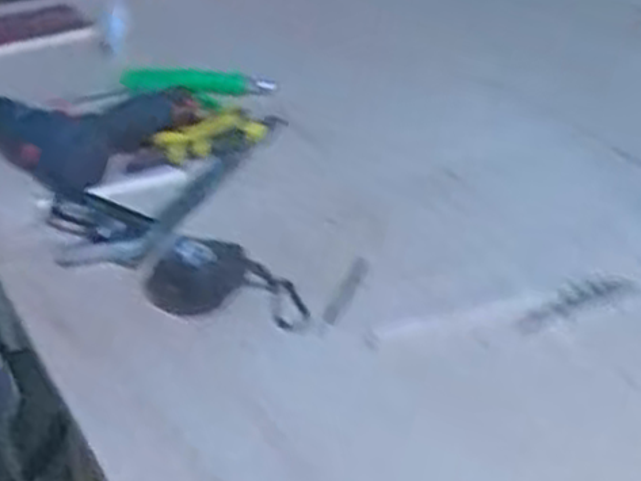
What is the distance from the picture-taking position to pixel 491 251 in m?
0.963

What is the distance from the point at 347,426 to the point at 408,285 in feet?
0.573

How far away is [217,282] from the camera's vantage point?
82.7cm

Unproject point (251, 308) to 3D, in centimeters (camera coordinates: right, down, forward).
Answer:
(-5.7, 5.6, 84.5)

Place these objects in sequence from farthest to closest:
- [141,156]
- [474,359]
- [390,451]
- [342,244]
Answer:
[141,156] → [342,244] → [474,359] → [390,451]

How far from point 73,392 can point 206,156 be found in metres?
0.349

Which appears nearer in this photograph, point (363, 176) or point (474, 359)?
point (474, 359)

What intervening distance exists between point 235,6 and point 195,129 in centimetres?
43.8

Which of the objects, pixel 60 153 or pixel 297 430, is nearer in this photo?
pixel 297 430

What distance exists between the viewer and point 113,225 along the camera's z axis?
0.919m

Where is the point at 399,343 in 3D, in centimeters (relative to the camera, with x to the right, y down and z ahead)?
(6.2, 8.2, 82.2)

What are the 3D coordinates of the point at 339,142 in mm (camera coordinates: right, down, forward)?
(19, -100, 1068)

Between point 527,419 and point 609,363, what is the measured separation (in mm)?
107

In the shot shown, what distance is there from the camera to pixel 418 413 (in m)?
0.771

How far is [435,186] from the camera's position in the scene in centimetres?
102.5

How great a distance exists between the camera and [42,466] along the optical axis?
1.116 metres

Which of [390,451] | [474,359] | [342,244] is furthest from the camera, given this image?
[342,244]

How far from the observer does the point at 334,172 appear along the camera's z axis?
40.27 inches

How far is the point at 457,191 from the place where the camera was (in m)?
1.025

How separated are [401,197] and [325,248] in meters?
0.121

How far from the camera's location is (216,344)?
2.673 ft

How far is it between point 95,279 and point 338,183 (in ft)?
0.873

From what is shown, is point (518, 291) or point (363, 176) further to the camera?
point (363, 176)
